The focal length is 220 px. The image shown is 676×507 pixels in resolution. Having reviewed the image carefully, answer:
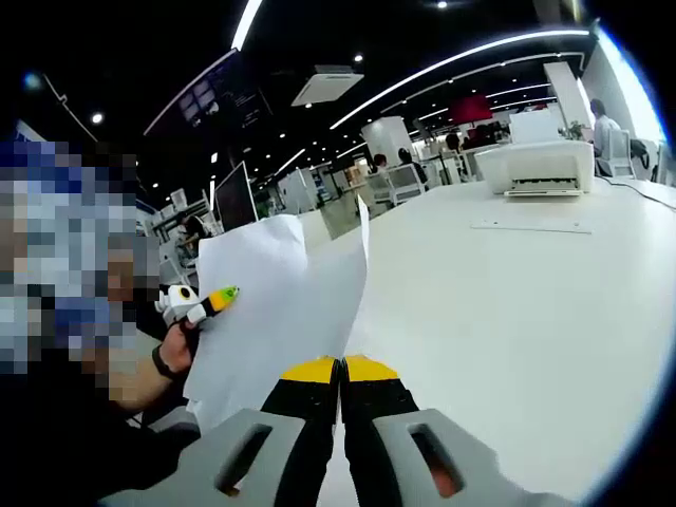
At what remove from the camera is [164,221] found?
3543 millimetres

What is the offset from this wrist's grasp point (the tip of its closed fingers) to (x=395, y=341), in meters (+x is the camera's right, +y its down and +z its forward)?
(0.052, 0.038, 0.099)

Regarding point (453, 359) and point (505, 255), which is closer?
point (453, 359)

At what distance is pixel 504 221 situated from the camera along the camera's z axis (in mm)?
387

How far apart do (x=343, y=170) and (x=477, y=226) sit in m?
5.017

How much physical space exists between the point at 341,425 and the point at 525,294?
242mm

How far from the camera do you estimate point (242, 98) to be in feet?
1.969

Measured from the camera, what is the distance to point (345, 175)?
500.3 centimetres

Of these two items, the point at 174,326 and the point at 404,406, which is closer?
the point at 404,406

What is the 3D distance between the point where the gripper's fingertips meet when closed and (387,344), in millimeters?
115

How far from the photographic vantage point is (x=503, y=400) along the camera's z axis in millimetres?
106

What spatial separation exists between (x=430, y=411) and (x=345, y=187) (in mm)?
5281

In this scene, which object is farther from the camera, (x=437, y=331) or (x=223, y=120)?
(x=223, y=120)

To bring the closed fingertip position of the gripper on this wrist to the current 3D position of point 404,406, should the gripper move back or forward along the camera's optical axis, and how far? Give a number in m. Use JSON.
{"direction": "back", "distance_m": 0.065}

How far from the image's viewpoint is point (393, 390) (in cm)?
7.3

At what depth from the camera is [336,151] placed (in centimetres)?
500.3

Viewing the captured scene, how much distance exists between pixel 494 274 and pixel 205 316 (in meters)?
0.427

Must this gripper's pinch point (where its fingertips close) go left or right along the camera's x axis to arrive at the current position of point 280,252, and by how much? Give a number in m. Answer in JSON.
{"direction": "left", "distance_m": 0.096}

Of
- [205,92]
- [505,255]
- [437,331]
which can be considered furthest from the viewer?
[205,92]

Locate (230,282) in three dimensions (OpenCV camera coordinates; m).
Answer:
(-0.170, 0.041, 0.321)

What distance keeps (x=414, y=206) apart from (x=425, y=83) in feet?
16.381

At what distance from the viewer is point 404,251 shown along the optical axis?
0.455 m

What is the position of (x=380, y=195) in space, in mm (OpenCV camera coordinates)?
(718, -1034, 3639)

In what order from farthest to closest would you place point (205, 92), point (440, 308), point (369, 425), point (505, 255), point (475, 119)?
1. point (475, 119)
2. point (205, 92)
3. point (505, 255)
4. point (440, 308)
5. point (369, 425)

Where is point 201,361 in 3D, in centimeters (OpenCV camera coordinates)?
(-20.9, 16.0, 26.5)

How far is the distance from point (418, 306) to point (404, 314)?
0.022 metres

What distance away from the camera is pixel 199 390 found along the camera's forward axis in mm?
225
